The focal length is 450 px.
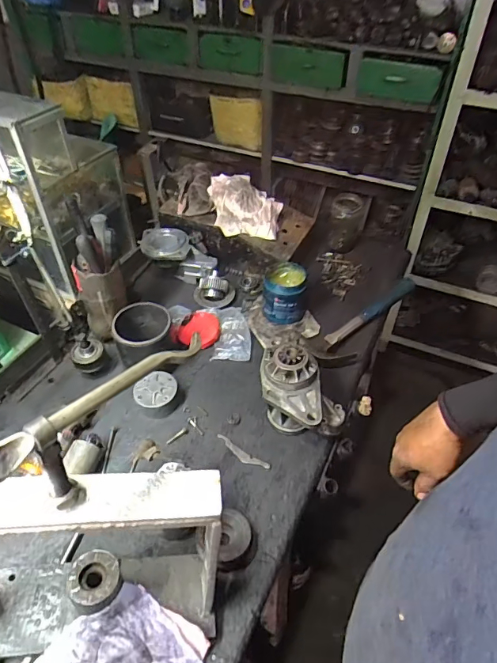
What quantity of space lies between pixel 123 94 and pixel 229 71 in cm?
58.2

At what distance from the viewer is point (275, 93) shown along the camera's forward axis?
5.405 feet

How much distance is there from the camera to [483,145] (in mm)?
1447

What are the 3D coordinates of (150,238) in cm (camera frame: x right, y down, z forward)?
(-23.0, -21.9, 105.8)

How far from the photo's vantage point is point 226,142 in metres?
1.975

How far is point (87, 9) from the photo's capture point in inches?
74.63

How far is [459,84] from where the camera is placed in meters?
1.221

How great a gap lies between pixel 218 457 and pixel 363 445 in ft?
3.766

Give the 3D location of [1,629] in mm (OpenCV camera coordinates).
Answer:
(-313, 378, 571)

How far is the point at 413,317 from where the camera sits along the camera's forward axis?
1.821m

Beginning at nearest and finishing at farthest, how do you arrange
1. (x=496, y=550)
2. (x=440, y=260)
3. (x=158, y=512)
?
(x=496, y=550)
(x=158, y=512)
(x=440, y=260)

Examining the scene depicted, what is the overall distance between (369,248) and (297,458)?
0.605 m

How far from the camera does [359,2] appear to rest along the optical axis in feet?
4.624

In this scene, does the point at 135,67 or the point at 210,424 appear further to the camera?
the point at 135,67

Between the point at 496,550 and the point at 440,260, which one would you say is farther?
the point at 440,260

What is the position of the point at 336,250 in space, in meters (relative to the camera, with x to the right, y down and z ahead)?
(0.219, -0.201, 1.117)

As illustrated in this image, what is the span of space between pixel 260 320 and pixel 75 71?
1.846 meters

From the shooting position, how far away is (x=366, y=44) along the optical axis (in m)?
1.423

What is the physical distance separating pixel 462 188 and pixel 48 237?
4.088ft

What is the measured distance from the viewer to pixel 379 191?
1.759 m

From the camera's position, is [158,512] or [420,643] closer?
[420,643]

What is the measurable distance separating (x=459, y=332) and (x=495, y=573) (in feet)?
5.460

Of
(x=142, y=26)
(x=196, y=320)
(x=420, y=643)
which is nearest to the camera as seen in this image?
(x=420, y=643)
